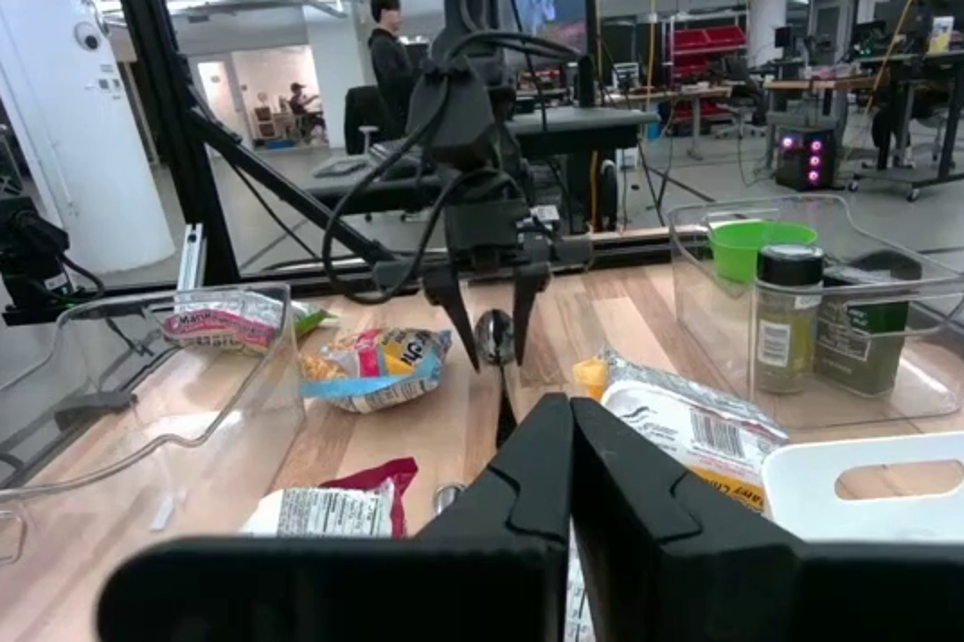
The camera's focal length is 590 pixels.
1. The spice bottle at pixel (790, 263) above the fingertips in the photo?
yes
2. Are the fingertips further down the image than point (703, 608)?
no
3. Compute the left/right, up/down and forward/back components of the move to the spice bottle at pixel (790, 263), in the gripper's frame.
7.0 inches right, 1.9 inches down, 11.9 inches forward
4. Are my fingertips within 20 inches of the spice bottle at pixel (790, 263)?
yes
